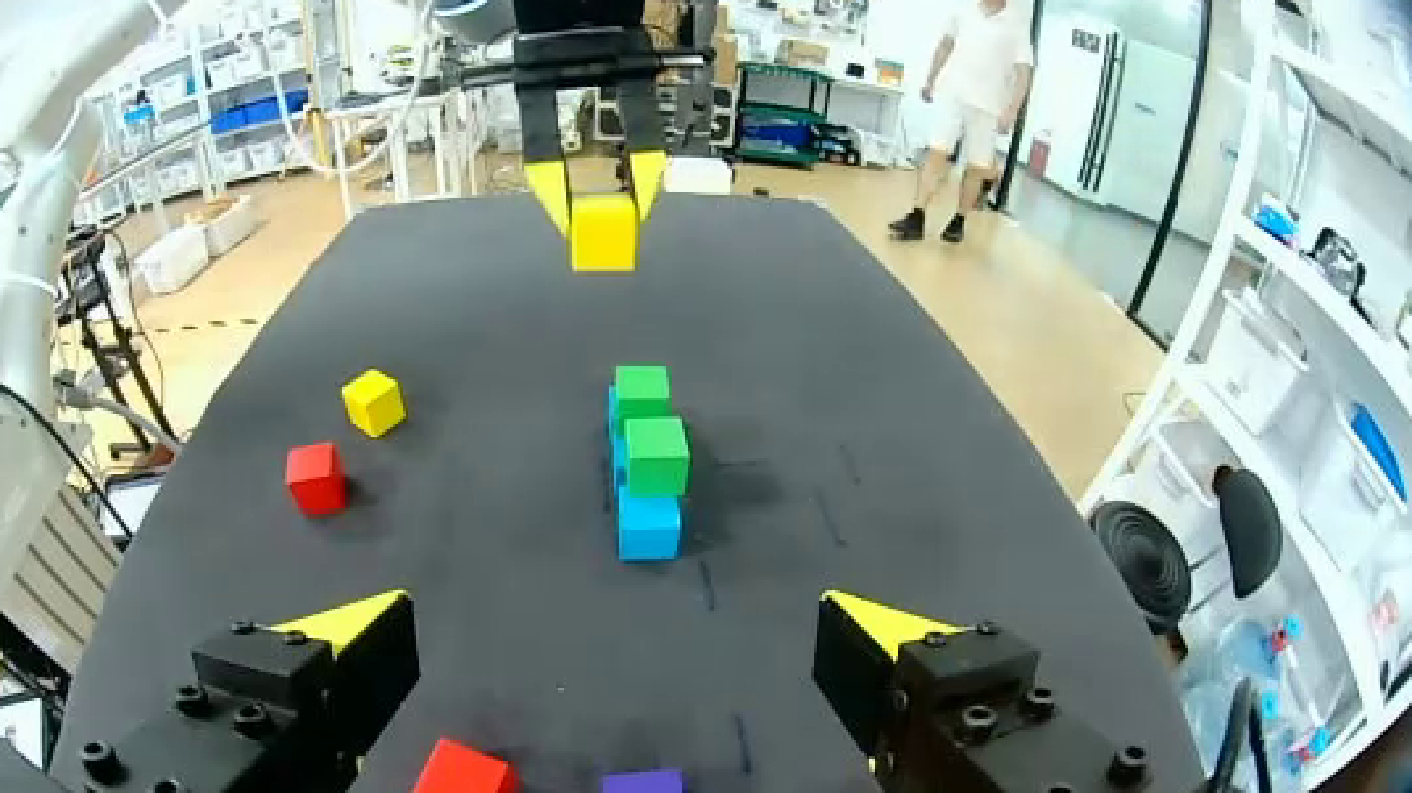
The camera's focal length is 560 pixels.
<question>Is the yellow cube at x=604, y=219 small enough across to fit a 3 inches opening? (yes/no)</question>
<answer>Yes.</answer>
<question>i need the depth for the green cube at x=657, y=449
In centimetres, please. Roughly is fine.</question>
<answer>About 28 centimetres.</answer>
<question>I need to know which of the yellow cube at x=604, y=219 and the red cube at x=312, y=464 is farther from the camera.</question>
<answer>The red cube.</answer>
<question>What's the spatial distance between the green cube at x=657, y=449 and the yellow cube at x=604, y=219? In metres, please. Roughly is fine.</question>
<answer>About 0.11 metres.</answer>
